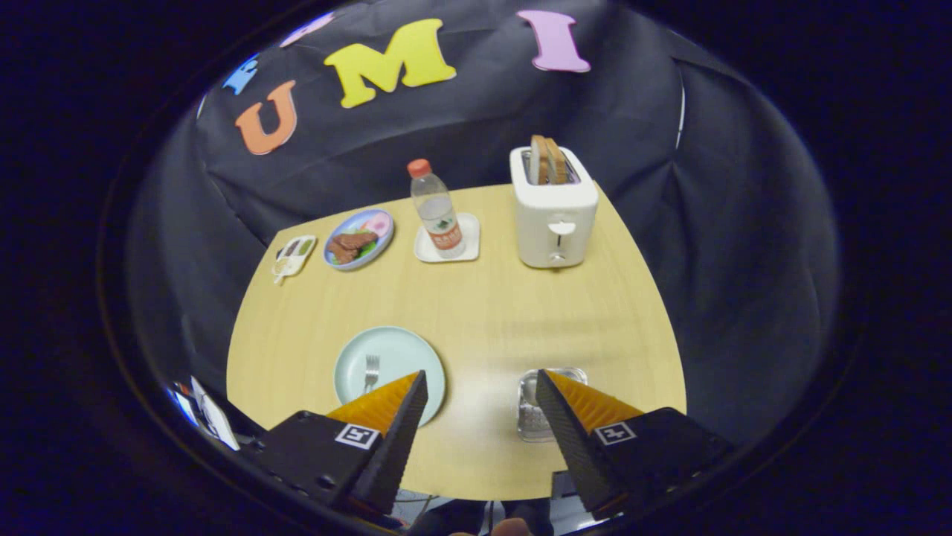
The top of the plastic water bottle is 0.23 metres above the tabletop.
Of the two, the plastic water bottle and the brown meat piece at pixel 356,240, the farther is the brown meat piece.
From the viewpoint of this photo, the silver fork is 0.35 metres away.
